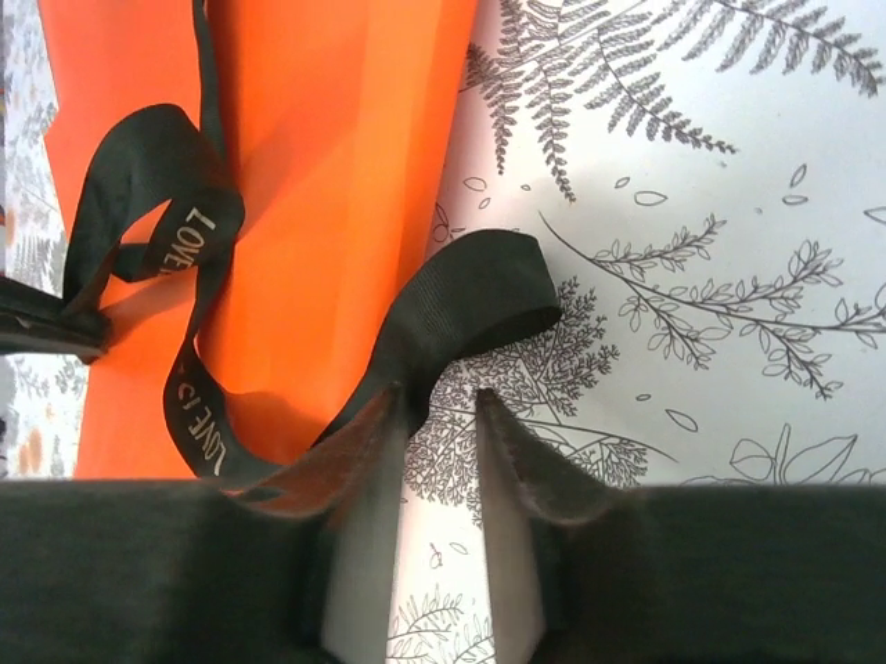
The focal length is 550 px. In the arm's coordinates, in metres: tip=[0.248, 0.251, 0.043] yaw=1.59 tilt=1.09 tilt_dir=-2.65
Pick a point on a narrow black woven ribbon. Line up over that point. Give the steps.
Narrow black woven ribbon: at (481, 296)
Where the gripper would land: (439, 399)
Gap right in the image ≈ 0.015 m
Gap up in the image ≈ 0.027 m
Image right, in the arm's axes = (cos(yaw), sin(yaw)) = (cos(1.59), sin(1.59)) = (-0.019, 1.000)
Image up, in the arm's axes = (-sin(yaw), cos(yaw)) = (-1.000, -0.019)
Move = gap right * image right + gap up * image up = 0.015 * (-0.019, 1.000) + 0.027 * (-1.000, -0.019) = (-0.027, 0.014) m
Goal = tip + move = (0.248, 0.251) + (-0.027, 0.014) = (0.221, 0.265) m
Distance to move = sqrt((-0.027)^2 + 0.014^2) = 0.030 m
Lined up to begin with (within 0.02 m)? 0.030 >= 0.02, so no
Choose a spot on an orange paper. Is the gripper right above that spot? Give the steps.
Orange paper: at (339, 89)
Where the gripper would land: (439, 399)
Gap right in the image ≈ -0.040 m
Gap up in the image ≈ 0.098 m
Image right, in the arm's axes = (cos(yaw), sin(yaw)) = (cos(1.59), sin(1.59)) = (-0.019, 1.000)
Image up, in the arm's axes = (-sin(yaw), cos(yaw)) = (-1.000, -0.019)
Move = gap right * image right + gap up * image up = -0.040 * (-0.019, 1.000) + 0.098 * (-1.000, -0.019) = (-0.097, -0.042) m
Goal = tip + move = (0.248, 0.251) + (-0.097, -0.042) = (0.151, 0.209) m
Distance to move = sqrt((-0.097)^2 + (-0.042)^2) = 0.106 m
Lined up (within 0.02 m)? 0.106 >= 0.02, so no
